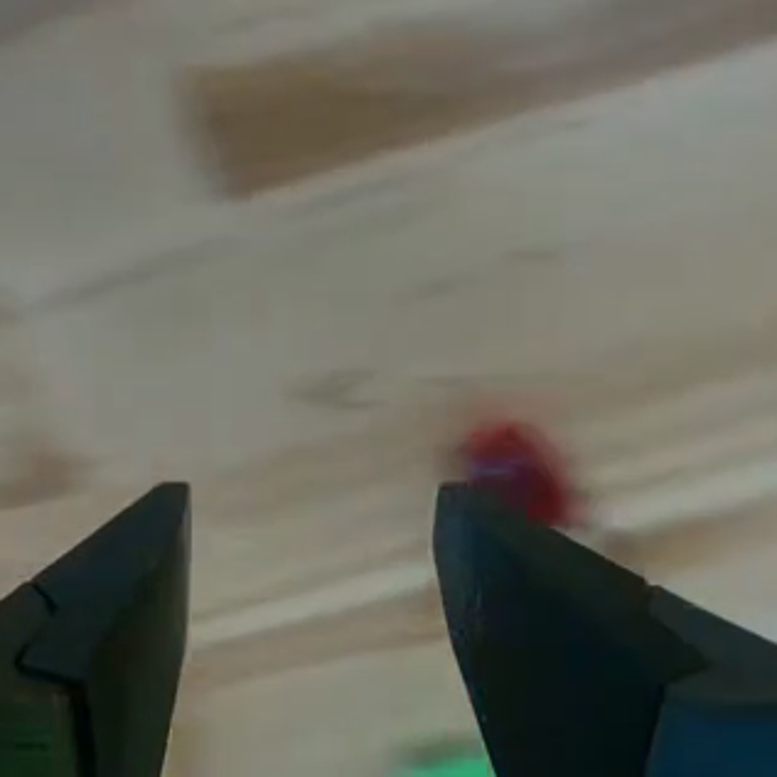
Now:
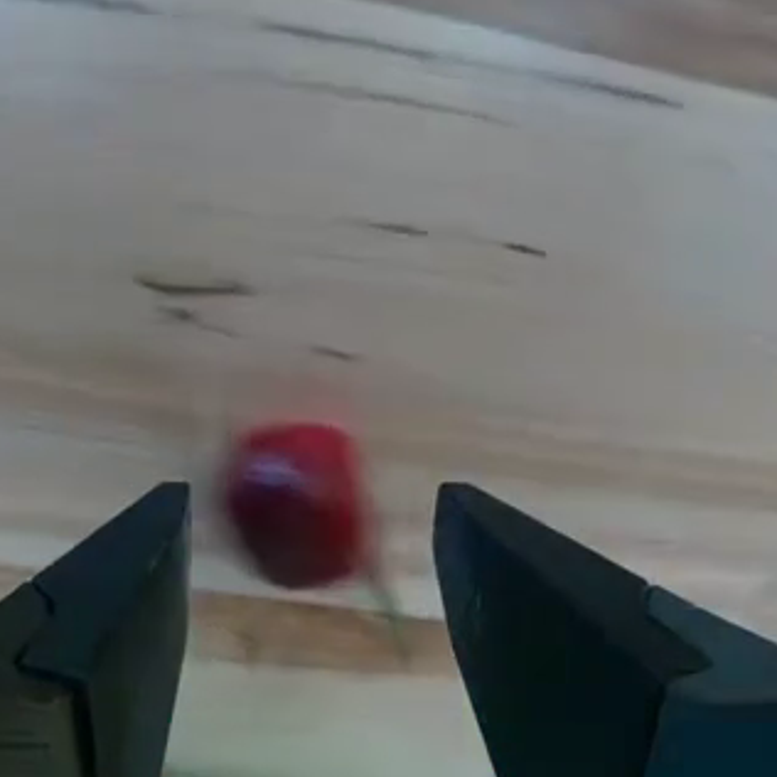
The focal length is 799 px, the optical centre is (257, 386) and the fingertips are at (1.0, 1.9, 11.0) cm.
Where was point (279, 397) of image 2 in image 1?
[441, 422]
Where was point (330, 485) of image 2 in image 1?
[518, 463]
